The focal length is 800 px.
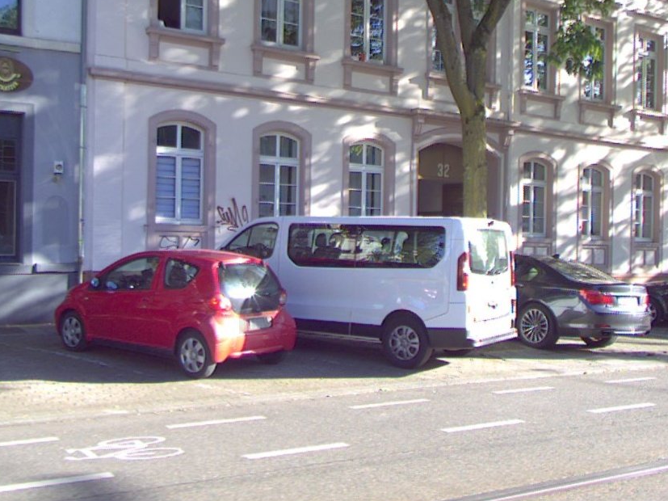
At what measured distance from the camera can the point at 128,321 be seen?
9996mm

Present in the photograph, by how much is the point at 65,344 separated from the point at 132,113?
5.60 meters

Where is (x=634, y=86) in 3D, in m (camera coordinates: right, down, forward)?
(9.17, -4.86, 25.20)

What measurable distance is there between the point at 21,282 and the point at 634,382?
9759 millimetres

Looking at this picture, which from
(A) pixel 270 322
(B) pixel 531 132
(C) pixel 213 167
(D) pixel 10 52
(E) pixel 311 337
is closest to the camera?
(A) pixel 270 322

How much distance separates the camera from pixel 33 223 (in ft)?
44.4

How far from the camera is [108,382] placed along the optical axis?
8.31m

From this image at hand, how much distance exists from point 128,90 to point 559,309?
27.5ft

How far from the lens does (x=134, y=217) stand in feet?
48.0

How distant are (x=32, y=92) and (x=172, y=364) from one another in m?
6.49

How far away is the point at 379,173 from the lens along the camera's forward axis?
1807 centimetres

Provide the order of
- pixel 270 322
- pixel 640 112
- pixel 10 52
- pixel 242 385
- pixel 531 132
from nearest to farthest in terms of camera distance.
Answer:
pixel 242 385, pixel 270 322, pixel 10 52, pixel 531 132, pixel 640 112

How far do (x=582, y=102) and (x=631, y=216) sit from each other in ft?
13.5

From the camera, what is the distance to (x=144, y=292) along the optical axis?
32.2 feet

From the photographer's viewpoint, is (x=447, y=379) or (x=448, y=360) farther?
(x=448, y=360)

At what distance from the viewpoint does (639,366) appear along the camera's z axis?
36.2 ft

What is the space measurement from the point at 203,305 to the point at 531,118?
43.6 ft

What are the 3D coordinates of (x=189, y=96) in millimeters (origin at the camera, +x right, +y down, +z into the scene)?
(-2809, -2853, 15202)

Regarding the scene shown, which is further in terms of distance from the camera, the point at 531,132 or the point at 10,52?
the point at 531,132

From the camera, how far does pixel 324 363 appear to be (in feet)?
32.9

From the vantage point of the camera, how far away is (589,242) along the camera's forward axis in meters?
22.0

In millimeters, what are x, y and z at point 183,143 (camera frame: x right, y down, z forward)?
(-2952, -2014, 15351)

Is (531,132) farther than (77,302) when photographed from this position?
Yes
